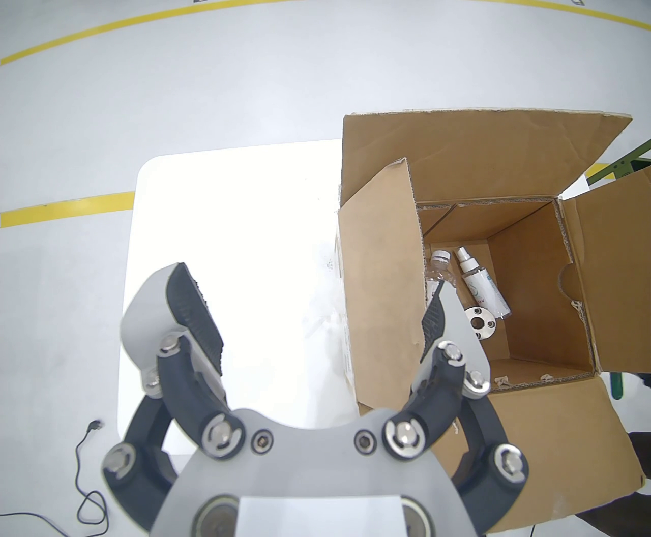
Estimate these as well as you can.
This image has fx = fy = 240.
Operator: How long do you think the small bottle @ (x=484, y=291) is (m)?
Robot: 0.138 meters.
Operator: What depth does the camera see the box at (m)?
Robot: 0.282 meters.
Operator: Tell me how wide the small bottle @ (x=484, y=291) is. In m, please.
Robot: 0.040 meters.
